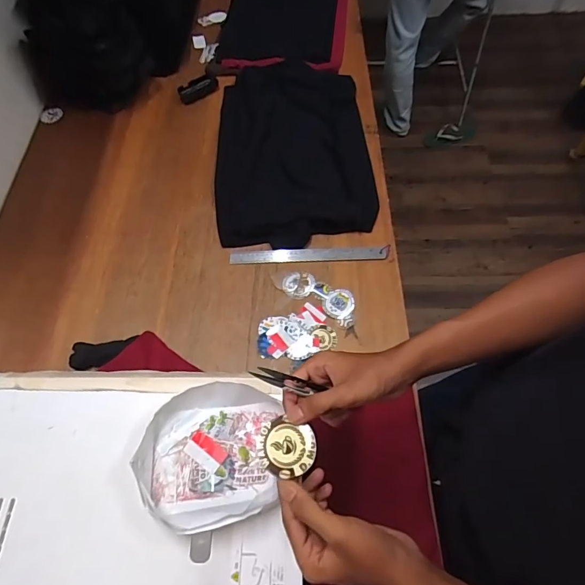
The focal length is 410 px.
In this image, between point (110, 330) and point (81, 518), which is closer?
point (81, 518)

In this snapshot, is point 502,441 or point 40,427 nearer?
point 502,441

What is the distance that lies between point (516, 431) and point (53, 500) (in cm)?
54.2

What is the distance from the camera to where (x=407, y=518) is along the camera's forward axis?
25.01 inches

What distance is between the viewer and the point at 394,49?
172.6cm

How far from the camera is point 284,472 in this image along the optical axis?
40.5cm

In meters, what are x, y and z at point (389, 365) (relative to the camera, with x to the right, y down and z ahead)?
(0.102, 0.076, 0.433)

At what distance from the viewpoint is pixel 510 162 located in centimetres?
204.0

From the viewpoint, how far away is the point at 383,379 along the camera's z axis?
1.402 feet

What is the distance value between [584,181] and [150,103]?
2.030 m

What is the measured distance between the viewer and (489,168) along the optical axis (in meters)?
1.999

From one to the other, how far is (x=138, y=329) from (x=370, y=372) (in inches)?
21.05

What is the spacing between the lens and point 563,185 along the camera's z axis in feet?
6.526

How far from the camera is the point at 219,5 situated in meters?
1.308

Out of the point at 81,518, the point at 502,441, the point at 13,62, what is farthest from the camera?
the point at 13,62

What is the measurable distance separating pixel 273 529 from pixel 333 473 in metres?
0.202

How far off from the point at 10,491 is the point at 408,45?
193.9 centimetres

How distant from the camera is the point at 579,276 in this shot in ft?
1.366

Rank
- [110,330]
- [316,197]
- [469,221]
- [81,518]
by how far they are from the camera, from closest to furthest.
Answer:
[81,518] → [110,330] → [316,197] → [469,221]

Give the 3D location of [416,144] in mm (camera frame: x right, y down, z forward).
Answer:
(631, -756, 2068)

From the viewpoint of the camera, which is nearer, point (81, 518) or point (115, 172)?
point (81, 518)

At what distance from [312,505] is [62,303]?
724 mm

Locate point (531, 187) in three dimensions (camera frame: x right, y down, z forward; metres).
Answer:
(1.166, -0.515, 1.978)
